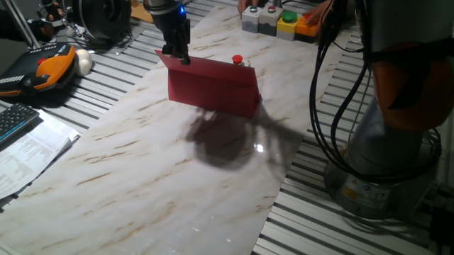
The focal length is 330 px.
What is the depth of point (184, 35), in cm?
78.9
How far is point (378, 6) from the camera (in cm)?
47.9
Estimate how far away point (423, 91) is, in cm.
48.2
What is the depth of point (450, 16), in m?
0.453
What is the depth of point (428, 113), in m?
0.495
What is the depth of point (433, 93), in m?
0.480
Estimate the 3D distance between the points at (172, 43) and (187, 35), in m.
0.071
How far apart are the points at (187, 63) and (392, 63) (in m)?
0.498
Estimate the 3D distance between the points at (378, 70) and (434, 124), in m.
0.119
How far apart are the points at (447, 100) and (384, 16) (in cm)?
15.6
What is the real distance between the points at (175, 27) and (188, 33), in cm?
9.2
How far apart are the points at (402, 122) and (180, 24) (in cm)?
49.1
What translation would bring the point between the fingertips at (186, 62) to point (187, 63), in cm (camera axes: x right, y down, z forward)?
0.5, 0.5, -1.5
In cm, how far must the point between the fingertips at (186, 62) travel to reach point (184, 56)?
3.4
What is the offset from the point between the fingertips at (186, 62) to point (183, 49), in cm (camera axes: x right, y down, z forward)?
-0.1, -2.1, -5.1
